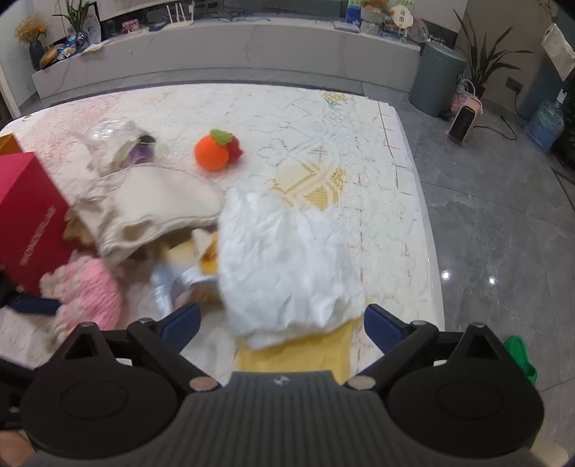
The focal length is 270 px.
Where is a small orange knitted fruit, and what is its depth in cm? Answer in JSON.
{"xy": [212, 156], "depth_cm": 27.5}
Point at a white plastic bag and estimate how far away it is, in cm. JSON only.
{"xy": [264, 292], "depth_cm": 17.2}
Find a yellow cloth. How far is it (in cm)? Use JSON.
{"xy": [320, 351], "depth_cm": 19.4}
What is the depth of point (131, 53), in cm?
121.5
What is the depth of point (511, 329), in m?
0.60
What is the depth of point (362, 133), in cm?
35.0
